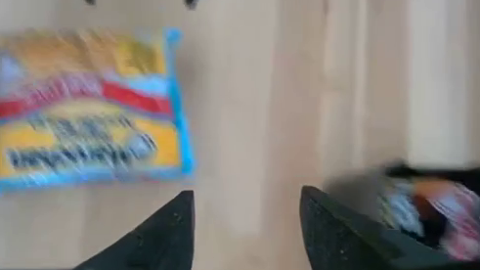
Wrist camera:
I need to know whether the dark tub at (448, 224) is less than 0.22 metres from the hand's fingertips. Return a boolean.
true
